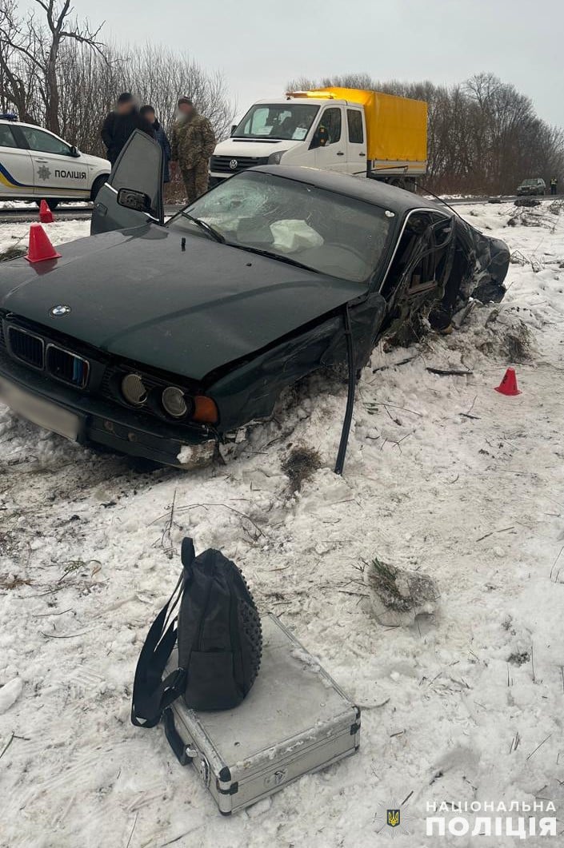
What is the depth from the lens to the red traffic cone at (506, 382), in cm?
506.6
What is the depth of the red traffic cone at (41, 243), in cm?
406.8
